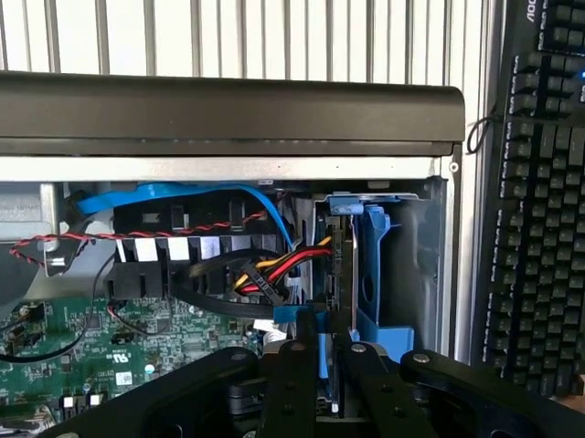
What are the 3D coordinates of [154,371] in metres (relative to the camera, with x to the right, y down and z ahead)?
(-0.125, 0.135, 0.324)

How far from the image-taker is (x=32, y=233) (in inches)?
8.68

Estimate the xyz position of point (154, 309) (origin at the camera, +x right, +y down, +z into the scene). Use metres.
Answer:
(-0.122, 0.078, 0.319)

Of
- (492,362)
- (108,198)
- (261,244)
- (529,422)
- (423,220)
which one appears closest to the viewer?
(529,422)

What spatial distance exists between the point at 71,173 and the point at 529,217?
0.39 metres

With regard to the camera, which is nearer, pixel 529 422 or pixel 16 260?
pixel 529 422

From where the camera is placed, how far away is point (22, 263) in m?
0.25

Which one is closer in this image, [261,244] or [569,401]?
[261,244]

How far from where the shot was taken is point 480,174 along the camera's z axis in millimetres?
378

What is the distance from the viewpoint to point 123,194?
17.2 centimetres

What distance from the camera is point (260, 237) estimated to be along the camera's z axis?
0.24 m

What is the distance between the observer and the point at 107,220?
0.23 metres

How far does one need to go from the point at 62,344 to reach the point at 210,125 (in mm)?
267

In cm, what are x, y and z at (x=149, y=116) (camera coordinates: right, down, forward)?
(-6.4, -4.8, 15.9)

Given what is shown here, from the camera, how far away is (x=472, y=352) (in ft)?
1.26

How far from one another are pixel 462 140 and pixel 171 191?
5.80 inches

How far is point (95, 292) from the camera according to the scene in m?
0.31

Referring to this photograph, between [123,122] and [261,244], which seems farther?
[261,244]

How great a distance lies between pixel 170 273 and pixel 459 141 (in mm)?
194

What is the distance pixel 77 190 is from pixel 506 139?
1.211ft

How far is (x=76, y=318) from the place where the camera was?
310mm

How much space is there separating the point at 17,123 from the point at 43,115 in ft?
0.04

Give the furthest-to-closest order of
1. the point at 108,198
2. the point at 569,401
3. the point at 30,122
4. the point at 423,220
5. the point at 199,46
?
the point at 569,401, the point at 199,46, the point at 423,220, the point at 108,198, the point at 30,122
